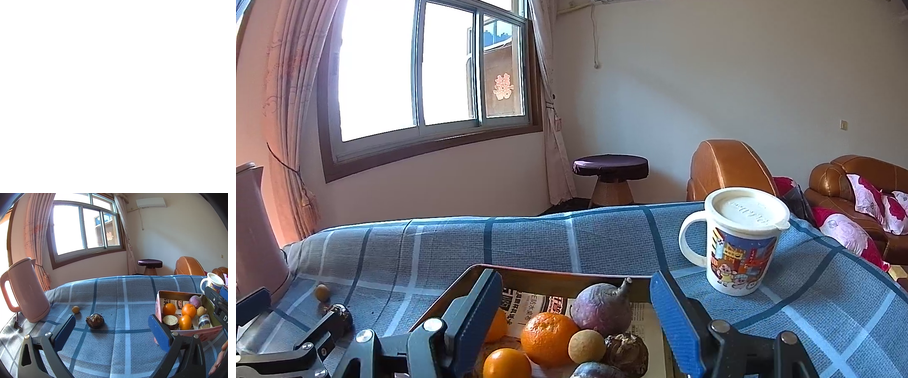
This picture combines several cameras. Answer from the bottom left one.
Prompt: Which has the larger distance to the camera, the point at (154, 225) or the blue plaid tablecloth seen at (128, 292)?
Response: the point at (154, 225)

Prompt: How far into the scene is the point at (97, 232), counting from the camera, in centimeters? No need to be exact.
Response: 142 centimeters

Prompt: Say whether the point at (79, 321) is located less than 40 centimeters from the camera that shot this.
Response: yes

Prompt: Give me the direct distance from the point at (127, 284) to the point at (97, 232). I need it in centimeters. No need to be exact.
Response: 161 centimeters

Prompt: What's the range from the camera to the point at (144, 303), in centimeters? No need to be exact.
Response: 26 centimeters

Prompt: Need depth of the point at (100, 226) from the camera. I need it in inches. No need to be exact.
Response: 56 inches

